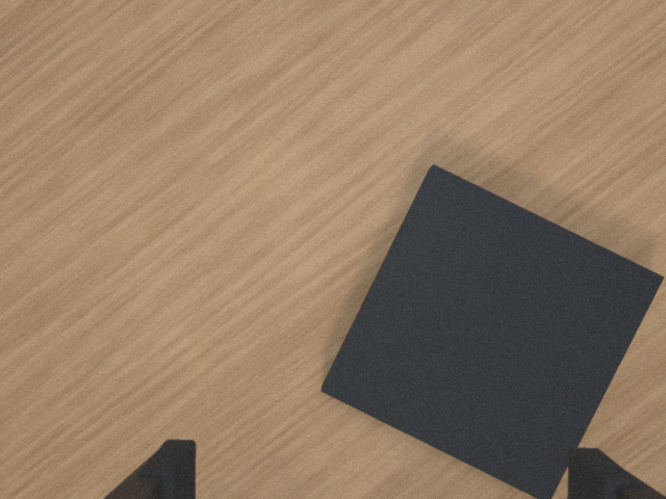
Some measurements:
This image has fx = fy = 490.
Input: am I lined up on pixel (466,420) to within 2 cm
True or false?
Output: False.
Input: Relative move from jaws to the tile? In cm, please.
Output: Right by 5.2 cm / up by 1.3 cm / forward by 9.2 cm.
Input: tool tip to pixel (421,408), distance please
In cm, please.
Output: 9.7 cm.
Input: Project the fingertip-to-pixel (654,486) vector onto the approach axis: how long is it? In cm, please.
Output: 9.9 cm.
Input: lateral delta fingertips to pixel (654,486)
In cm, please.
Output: Right by 12.4 cm.
